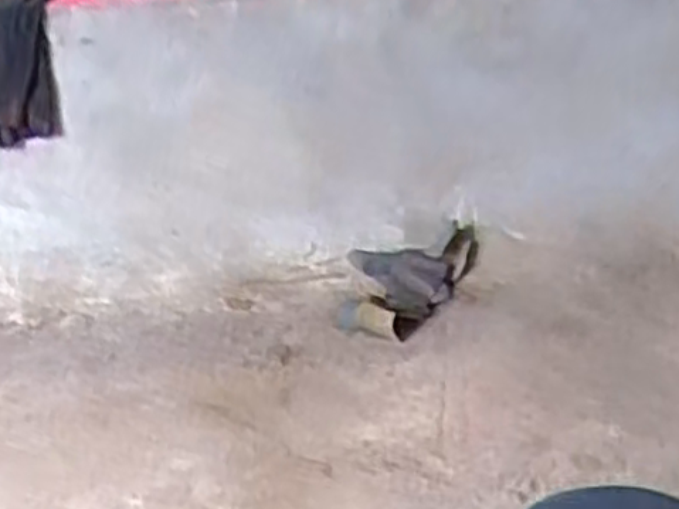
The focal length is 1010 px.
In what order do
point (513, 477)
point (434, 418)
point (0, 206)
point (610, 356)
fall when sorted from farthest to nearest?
point (0, 206), point (610, 356), point (434, 418), point (513, 477)

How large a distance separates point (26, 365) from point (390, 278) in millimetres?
548

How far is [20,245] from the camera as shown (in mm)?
1558

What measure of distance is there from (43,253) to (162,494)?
56.1cm

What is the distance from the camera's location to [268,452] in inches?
47.58

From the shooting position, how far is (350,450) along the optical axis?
1204 mm

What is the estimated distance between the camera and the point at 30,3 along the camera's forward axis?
1409 mm

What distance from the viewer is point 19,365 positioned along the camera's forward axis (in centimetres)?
146.3

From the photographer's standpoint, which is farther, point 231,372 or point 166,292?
point 166,292

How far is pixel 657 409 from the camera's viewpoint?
128.6cm

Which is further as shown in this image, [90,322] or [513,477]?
[90,322]

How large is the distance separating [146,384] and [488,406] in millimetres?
466

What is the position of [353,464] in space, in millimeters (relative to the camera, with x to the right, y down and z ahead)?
(17, 247, 1188)

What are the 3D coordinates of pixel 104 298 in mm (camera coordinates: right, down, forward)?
(-369, 69, 1576)

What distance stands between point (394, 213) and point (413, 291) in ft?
0.520

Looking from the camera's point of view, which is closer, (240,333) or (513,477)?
(513,477)

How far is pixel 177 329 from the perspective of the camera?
4.892 feet

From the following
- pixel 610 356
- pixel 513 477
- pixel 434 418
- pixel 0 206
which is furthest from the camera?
pixel 0 206

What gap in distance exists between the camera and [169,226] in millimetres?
1553

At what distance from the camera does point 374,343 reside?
141.1 cm

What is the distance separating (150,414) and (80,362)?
19.0cm

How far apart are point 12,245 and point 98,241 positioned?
0.135m

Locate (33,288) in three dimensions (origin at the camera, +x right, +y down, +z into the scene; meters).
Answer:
(-0.484, 0.054, 1.586)
